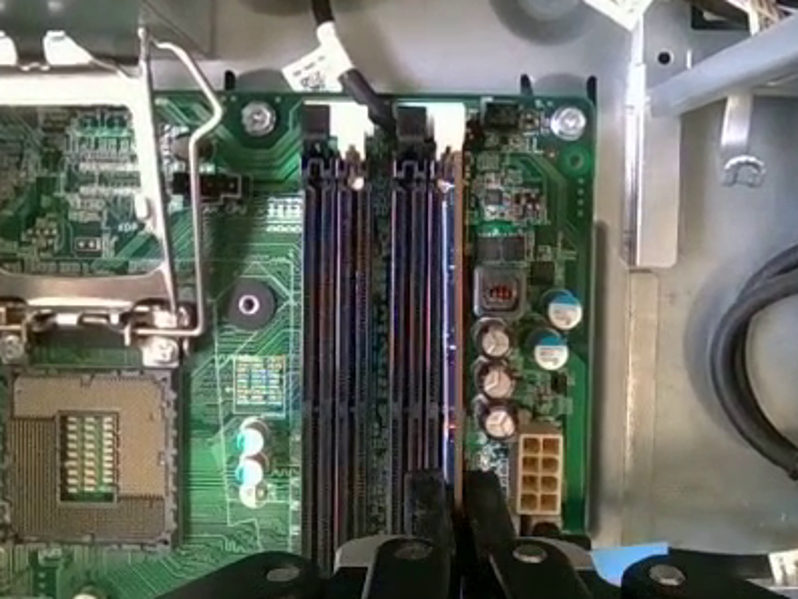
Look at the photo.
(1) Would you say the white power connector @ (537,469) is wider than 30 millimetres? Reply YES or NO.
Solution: NO.
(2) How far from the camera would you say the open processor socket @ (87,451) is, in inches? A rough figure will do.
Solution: It's roughly 7 inches from the lens.
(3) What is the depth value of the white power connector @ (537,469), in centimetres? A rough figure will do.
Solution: 18 centimetres or so.
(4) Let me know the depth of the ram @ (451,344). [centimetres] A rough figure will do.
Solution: Roughly 17 centimetres from the viewpoint.
